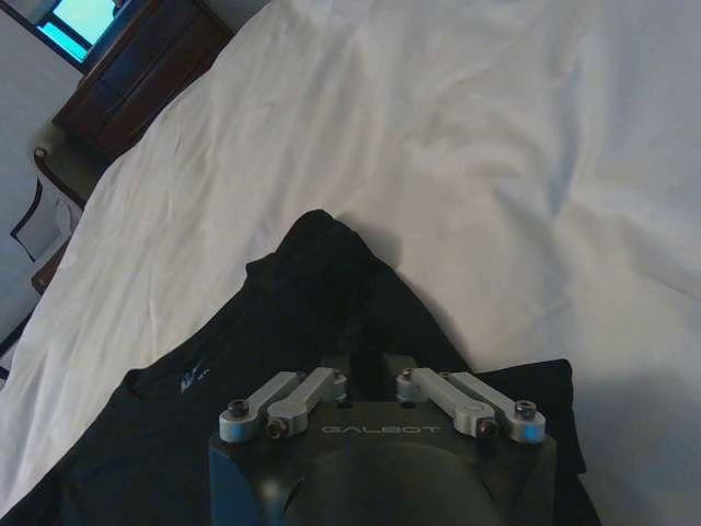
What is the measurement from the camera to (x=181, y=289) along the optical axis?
0.475 metres

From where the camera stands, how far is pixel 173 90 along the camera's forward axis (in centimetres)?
255.4

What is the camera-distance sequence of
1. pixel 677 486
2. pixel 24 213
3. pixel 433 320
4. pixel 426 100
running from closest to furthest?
pixel 677 486
pixel 433 320
pixel 426 100
pixel 24 213

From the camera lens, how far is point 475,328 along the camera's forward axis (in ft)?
0.753

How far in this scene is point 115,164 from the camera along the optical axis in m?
1.354

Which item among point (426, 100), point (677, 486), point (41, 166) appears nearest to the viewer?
point (677, 486)

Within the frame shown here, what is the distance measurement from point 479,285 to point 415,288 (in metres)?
0.043

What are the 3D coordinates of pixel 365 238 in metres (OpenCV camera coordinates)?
(0.015, -0.021, 0.326)

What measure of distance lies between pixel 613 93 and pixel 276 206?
300mm

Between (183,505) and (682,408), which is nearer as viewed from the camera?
(682,408)

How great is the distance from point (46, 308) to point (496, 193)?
903 mm

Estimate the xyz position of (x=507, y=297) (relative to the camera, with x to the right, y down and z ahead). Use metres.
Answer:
(0.085, 0.017, 0.226)

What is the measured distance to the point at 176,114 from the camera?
3.559 feet

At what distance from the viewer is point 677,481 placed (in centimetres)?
14.9

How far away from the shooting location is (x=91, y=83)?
2449 mm

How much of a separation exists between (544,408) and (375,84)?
376mm

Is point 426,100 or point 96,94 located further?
point 96,94

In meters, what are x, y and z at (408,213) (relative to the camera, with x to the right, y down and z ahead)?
(0.045, -0.038, 0.310)

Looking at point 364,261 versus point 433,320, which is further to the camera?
point 364,261

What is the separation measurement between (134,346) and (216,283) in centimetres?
13.2

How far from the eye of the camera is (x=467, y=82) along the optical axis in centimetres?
34.9

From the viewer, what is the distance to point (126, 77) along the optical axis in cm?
246.9

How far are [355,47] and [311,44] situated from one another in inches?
6.33
